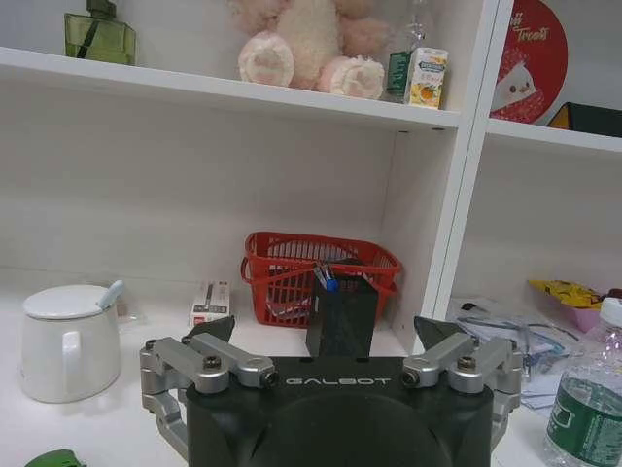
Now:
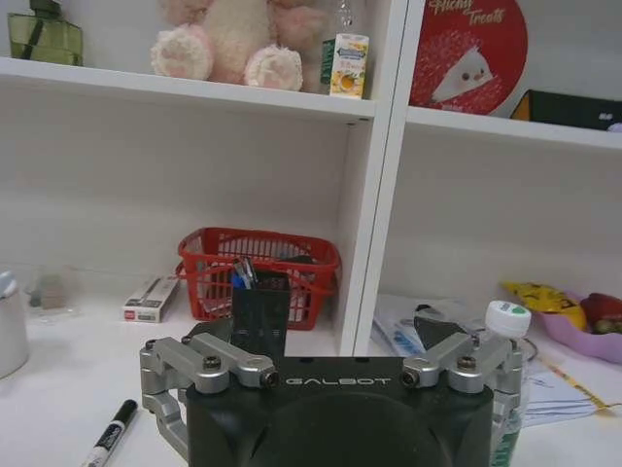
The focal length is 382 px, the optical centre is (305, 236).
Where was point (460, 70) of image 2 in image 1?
[508, 83]
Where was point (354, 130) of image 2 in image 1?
[409, 138]
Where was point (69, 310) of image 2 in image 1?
[133, 318]
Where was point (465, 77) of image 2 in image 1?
[512, 89]
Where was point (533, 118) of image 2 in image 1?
[572, 128]
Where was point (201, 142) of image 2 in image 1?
[253, 147]
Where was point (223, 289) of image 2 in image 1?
[292, 293]
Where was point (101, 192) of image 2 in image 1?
[147, 196]
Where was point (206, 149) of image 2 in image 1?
[257, 154]
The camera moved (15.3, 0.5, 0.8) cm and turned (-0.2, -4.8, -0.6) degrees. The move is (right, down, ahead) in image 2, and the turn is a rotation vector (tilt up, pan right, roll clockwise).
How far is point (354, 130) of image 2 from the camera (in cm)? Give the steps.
Match in image 1: (409, 138)
Lens distortion: small
Without the rotation = (409, 138) rotated by (0.2, 4.8, 0.6) degrees = (445, 135)
Disparity in x = 445 - 354 = 91 px
Pixels from centre = 445 - 305 = 140 px
Depth = (focal length × move right - pixels from centre × move ahead) / disparity = (382 × 15.3 - 140 × 0.8) / 91 = (5844.6 - 112) / 91 = 5732.6 / 91 = 63.0 cm
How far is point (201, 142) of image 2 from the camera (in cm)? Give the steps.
Match in image 1: (253, 147)
Lens distortion: small
Without the rotation = (253, 147) rotated by (0.2, 4.8, 0.6) degrees = (286, 146)
Disparity in x = 286 - 201 = 85 px
Pixels from centre = 286 - 305 = -19 px
Depth = (focal length × move right - pixels from centre × move ahead) / disparity = (382 × 15.3 - (-19) × 0.8) / 85 = (5844.6 - (-15.2)) / 85 = 5859.8 / 85 = 68.9 cm
